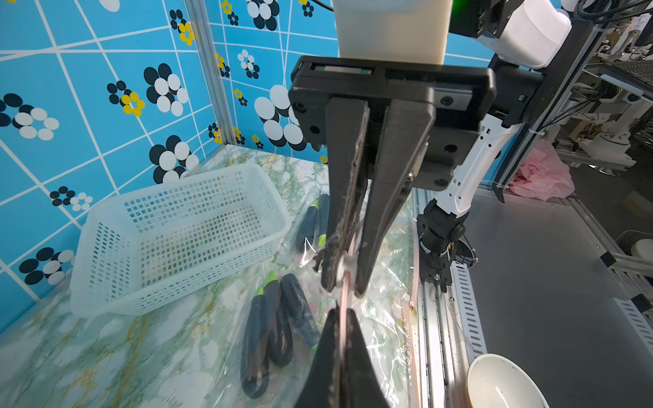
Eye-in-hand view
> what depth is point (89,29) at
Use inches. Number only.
18.1
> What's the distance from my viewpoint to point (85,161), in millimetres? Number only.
489
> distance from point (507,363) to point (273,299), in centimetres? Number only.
41.3
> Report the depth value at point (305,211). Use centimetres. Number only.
66.5
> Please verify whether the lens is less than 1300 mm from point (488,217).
Yes
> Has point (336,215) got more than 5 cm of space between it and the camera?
Yes
